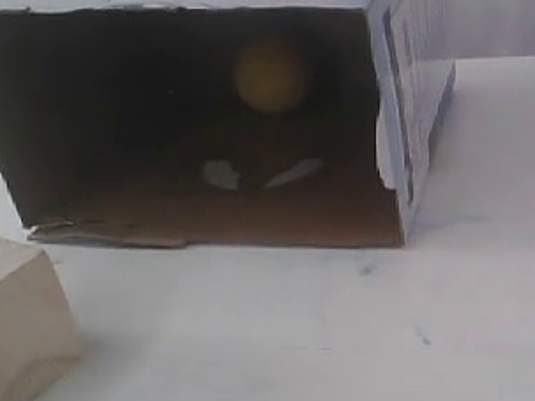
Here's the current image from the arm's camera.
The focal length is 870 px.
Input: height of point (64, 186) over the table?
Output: It's 18 millimeters up.
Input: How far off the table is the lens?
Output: It's 250 millimeters up.
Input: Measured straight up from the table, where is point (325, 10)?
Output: Its height is 131 millimeters.
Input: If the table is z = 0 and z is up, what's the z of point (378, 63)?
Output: Its height is 105 millimeters.
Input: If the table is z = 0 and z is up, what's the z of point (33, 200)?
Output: Its height is 23 millimeters.
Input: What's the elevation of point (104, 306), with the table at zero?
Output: It's 0 millimeters up.
